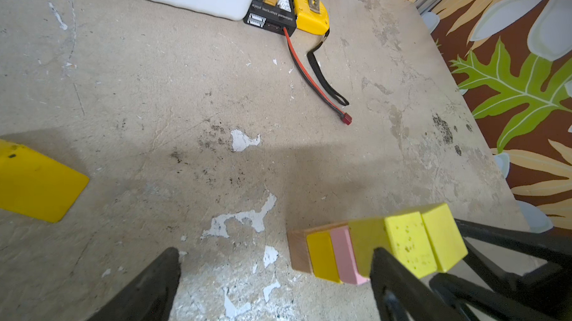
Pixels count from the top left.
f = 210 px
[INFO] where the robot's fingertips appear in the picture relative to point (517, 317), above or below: above
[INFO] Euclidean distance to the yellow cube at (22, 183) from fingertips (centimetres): 14.3
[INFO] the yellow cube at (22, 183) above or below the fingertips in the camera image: above
